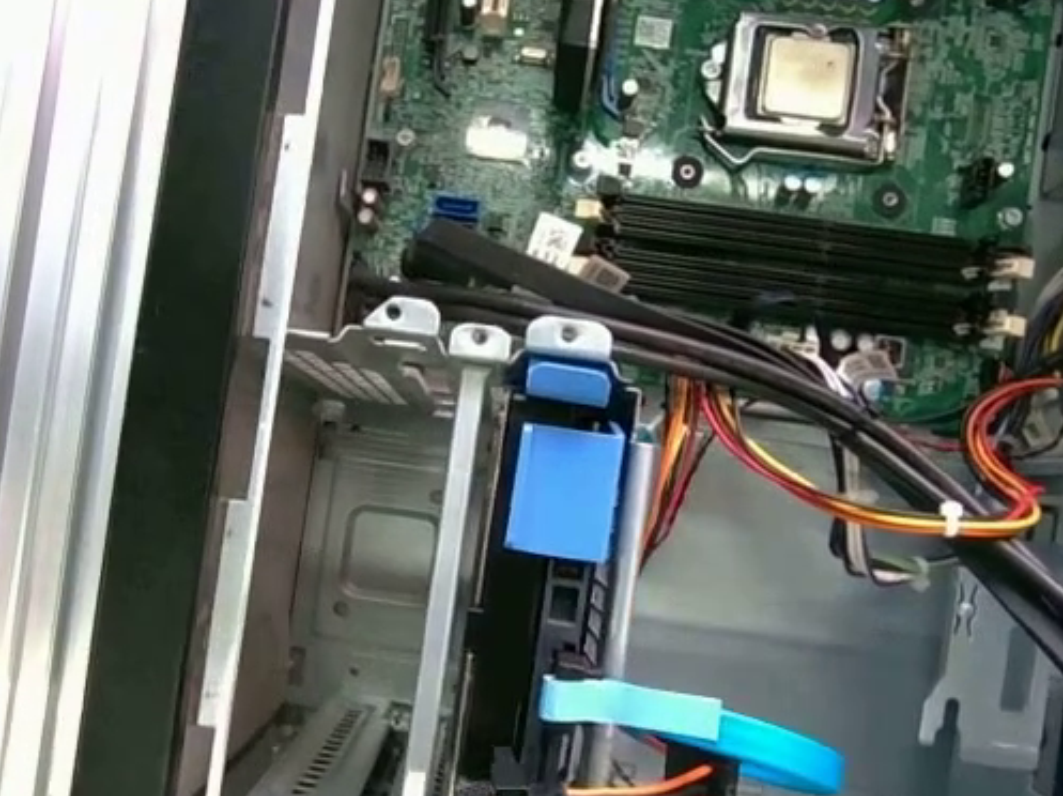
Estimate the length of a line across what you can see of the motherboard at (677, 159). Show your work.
Physical size: about 24.6 cm
Edges: (367, 126), (1031, 198)
Size in pixels = sqrt((1031 - 367)^2 + (198 - 126)^2) = 668 px
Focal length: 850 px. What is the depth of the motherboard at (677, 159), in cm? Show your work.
Depth = focal length * physical size / size in pixels = 850 * 24.6 / 668 = 31.3 cm
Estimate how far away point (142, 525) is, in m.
0.157
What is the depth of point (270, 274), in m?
0.164
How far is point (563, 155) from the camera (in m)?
0.312
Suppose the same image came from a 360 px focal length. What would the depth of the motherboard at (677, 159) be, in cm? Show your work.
Depth = focal length * physical size / size in pixels = 360 * 24.6 / 668 = 13.3 cm
